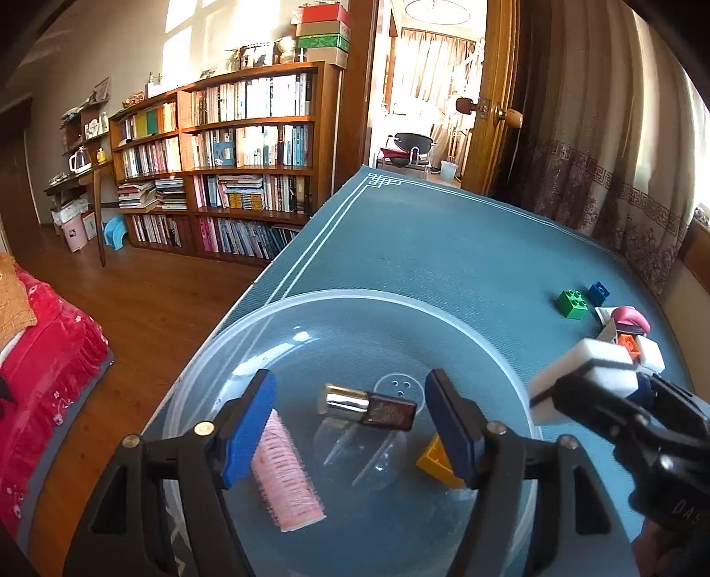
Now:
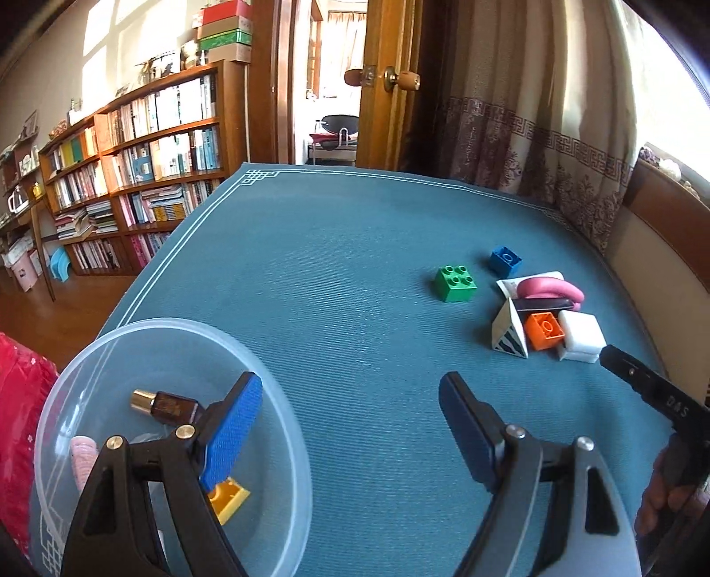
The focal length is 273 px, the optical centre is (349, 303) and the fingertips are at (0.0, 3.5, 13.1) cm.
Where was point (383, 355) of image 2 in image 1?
[540, 352]
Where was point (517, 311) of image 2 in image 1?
[616, 330]
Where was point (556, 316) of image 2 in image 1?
[634, 339]
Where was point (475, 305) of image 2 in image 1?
[583, 324]
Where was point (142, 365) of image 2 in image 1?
[324, 338]
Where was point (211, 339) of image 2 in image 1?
[434, 316]
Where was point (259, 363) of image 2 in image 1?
[491, 346]
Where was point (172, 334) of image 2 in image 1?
[377, 306]
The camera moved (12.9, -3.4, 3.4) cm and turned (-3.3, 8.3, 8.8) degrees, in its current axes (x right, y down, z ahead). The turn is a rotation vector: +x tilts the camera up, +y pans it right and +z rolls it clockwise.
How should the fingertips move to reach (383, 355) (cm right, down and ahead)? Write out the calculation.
Match in image 1: (540, 352)
Lens distortion: too large to triangulate
Depth by eye ≈ 21.0 cm
Right of the camera = (x - centre x) · depth / focal length = (383 - 349) · 21.0 / 273 = 2.6 cm
Down from the camera = (y - centre y) · depth / focal length = (355 - 303) · 21.0 / 273 = 4.0 cm
Offset = (right, down, depth) - fingertips = (2.6, 4.0, 21.0) - (0.0, 3.5, 13.1) = (2.6, 0.5, 7.9) cm
Between the fingers? no
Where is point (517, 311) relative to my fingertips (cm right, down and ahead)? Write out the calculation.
Match in image 1: (616, 330)
Lens distortion: too large to triangulate
Depth by eye ≈ 22.0 cm
Right of the camera ≈ 15.7 cm
Down from the camera ≈ 0.7 cm
Offset = (right, down, depth) - fingertips = (15.7, 0.7, 22.0) - (0.0, 3.5, 13.1) = (15.7, -2.8, 8.9) cm
Between the fingers? no
